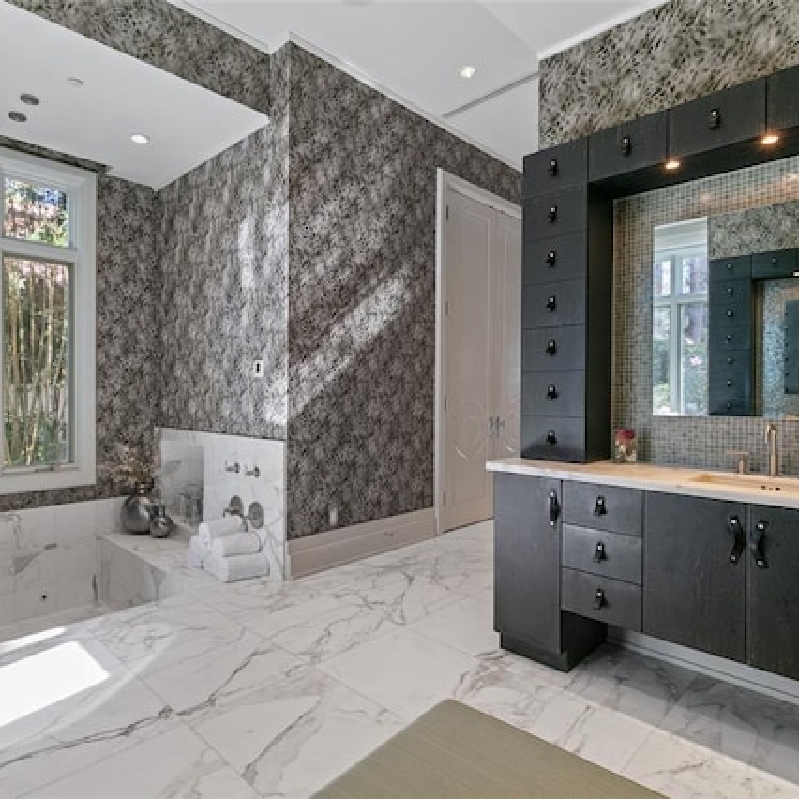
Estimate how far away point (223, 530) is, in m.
3.789
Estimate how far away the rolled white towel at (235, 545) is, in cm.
365.2
